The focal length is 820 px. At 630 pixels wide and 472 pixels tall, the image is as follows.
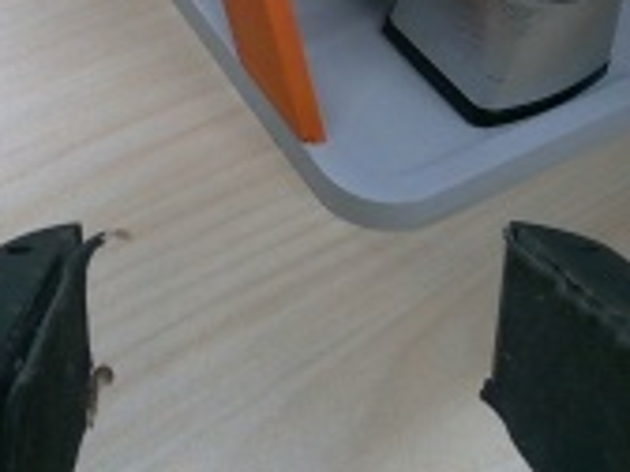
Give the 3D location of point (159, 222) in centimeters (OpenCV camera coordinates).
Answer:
(-4.3, -0.4, 22.1)

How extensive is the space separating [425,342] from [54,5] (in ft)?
0.55

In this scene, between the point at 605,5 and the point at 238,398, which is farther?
the point at 605,5

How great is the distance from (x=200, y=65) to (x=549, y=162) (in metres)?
0.11

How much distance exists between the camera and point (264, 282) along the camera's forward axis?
0.699 ft

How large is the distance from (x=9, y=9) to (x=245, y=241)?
124mm

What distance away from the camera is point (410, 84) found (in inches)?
9.61

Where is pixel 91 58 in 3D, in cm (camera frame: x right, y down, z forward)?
(-7.2, -5.7, 25.5)

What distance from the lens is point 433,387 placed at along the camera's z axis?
200 mm

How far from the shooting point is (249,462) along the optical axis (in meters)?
0.19

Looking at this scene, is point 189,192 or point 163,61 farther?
point 163,61

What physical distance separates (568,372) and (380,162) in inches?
5.49

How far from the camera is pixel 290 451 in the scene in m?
0.19

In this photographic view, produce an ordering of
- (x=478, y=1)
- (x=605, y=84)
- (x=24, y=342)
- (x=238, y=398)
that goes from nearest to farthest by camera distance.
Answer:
(x=24, y=342)
(x=238, y=398)
(x=478, y=1)
(x=605, y=84)

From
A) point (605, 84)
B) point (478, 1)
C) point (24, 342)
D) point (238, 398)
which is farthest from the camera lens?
point (605, 84)

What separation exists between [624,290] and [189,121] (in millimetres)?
174

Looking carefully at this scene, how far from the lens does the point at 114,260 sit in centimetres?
21.4

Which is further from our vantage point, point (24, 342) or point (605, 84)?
point (605, 84)

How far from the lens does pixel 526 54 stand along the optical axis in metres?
0.22

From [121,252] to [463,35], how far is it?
0.11 meters

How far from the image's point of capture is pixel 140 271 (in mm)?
212

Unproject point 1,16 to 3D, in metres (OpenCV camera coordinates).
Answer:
(-0.105, -0.074, 0.263)

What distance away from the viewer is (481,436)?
0.19m
